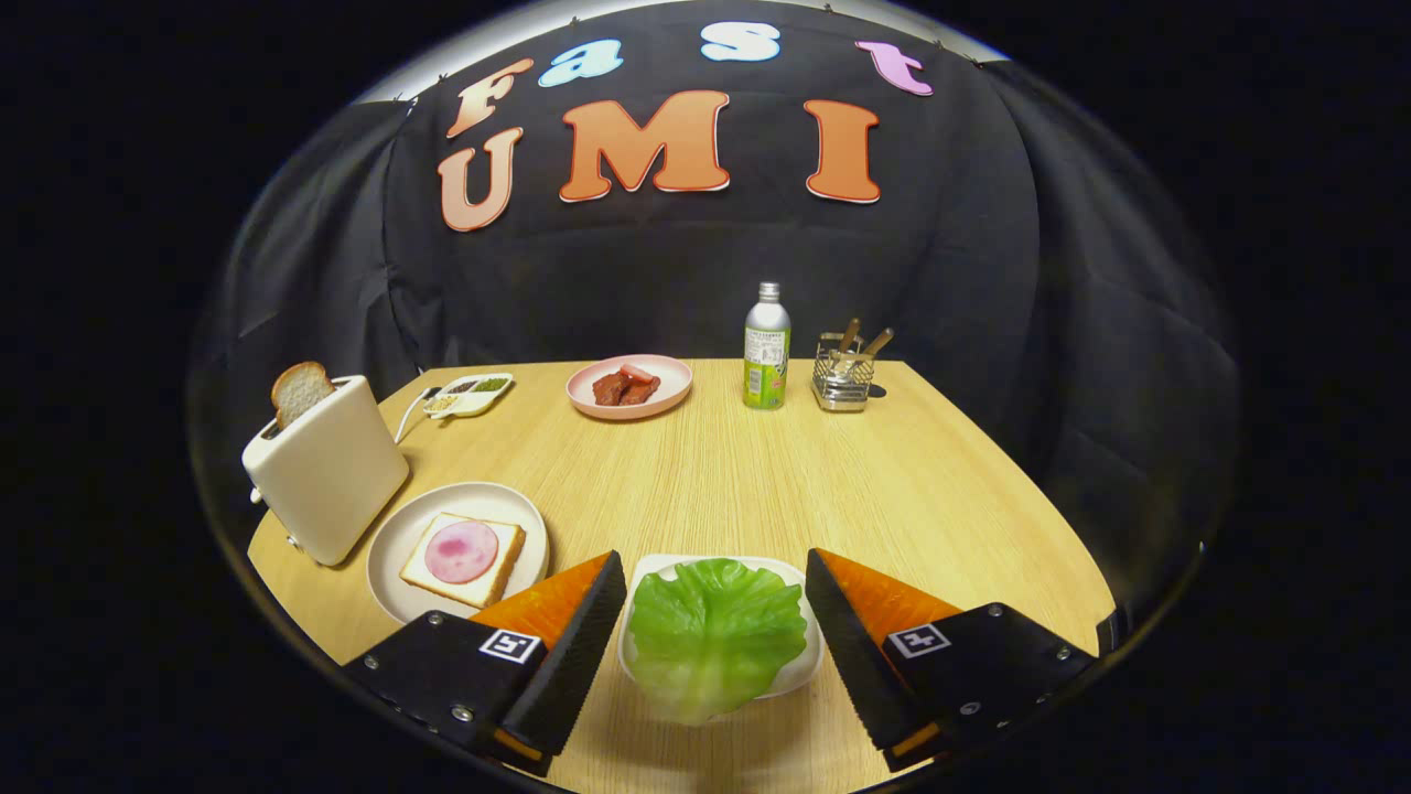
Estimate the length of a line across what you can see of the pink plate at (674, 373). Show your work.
Actual span ~ 20.0 cm
Edge pixels: (567, 393), (691, 381)
Apparent span = sqrt((691 - 567)**2 + (393 - 381)**2) = 125 px
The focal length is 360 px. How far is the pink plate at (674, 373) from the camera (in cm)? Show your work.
Distance from the camera = focal length * actual span / apparent span = 360 * 20.0 / 125 = 57.6 cm
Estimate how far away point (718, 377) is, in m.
0.609
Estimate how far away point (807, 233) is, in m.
0.614
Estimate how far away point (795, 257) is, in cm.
64.8
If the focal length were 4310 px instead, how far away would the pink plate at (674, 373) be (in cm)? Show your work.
Distance from the camera = focal length * actual span / apparent span = 4310 * 20.0 / 125 = 689.6 cm
